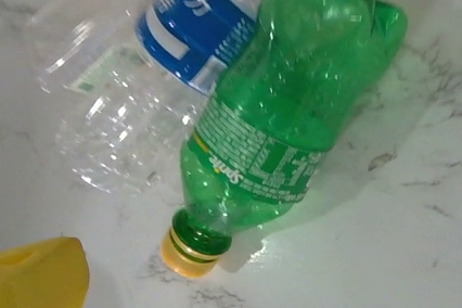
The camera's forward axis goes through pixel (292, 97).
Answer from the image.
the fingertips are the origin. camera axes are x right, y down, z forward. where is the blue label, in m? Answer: -0.047, -0.067, 0.103
